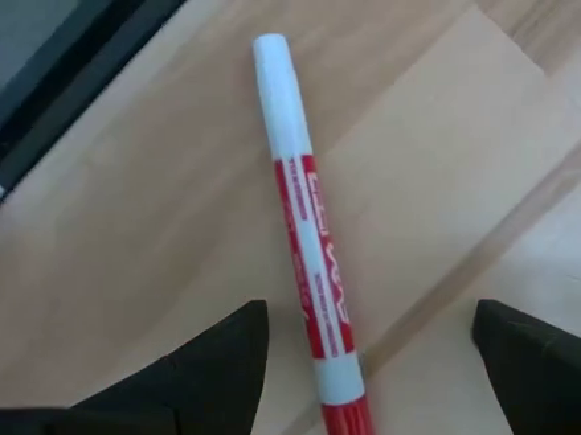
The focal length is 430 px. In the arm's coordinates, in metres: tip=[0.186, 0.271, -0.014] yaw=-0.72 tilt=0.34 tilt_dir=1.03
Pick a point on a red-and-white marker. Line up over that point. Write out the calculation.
Red-and-white marker: pixel (310, 265)
Spot straight below the gripper: (373, 311)
Error right in the image ~ -0.015 m
Error up in the image ~ 0.014 m
Image right, in the arm's axes = (cos(yaw), sin(yaw)) = (cos(-0.72), sin(-0.72)) = (0.752, -0.659)
Image up, in the arm's axes = (-sin(yaw), cos(yaw)) = (0.659, 0.752)
Move = error right * image right + error up * image up = -0.015 * (0.752, -0.659) + 0.014 * (0.659, 0.752) = (-0.002, 0.020) m
Target = tip + move = (0.186, 0.271) + (-0.002, 0.020) = (0.184, 0.291) m
Distance to move = sqrt((-0.002)**2 + 0.020**2) = 0.02010 m
Lined up to begin with (within 0.02 m)? 0.02010 >= 0.02, so no
